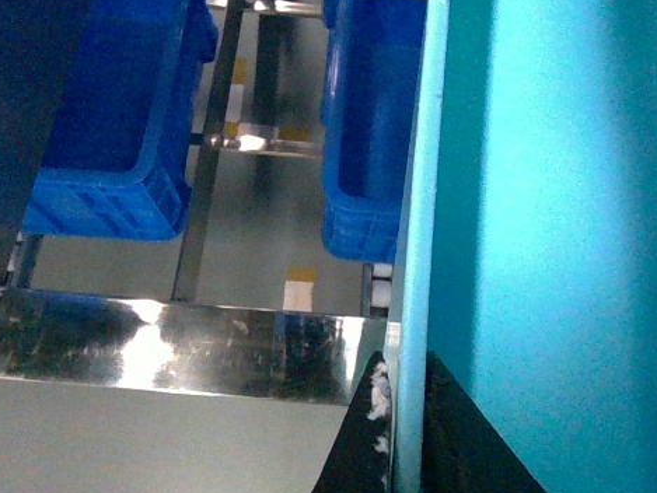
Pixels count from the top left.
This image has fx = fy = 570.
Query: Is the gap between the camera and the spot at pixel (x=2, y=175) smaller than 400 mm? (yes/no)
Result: Yes
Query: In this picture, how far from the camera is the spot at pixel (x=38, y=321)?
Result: 23.4 cm
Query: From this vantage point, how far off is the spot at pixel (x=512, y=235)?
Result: 18.7 cm
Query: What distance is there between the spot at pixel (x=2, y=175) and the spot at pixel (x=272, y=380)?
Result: 15.9 cm
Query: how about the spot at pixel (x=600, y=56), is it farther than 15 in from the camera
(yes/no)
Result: No
